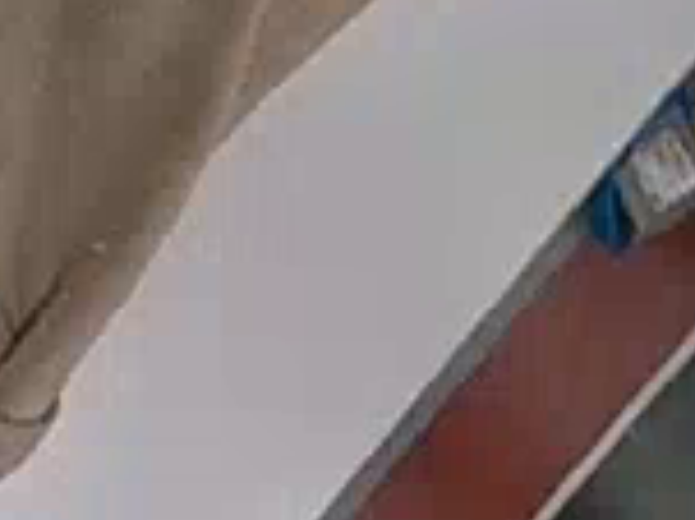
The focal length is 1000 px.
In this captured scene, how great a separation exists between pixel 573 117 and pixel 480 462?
2085mm

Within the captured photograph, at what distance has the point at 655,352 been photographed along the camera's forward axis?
2931 millimetres

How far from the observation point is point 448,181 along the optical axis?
498 millimetres

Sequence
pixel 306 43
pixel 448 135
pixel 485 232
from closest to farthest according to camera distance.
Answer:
pixel 306 43
pixel 448 135
pixel 485 232

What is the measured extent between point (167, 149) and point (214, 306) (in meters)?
0.11

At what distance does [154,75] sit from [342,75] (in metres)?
0.11

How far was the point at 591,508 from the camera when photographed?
318.7 centimetres

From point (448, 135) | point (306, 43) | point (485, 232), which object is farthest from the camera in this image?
point (485, 232)

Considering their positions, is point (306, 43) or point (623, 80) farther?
point (623, 80)

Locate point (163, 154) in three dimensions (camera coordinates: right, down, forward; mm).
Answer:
(-62, -35, 332)

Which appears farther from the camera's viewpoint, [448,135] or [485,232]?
[485,232]

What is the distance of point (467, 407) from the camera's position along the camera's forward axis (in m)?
2.35

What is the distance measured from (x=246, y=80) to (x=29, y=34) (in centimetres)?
9.0

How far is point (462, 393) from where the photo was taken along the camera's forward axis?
7.554 feet

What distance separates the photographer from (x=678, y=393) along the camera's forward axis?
10.457ft

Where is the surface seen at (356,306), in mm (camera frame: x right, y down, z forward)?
(2, 23, 493)

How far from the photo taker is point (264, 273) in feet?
1.44

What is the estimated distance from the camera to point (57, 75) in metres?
0.31

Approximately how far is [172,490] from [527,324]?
1.95 metres

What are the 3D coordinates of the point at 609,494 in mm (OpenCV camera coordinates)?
(796, 735, 3244)

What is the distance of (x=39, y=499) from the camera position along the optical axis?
0.40 meters
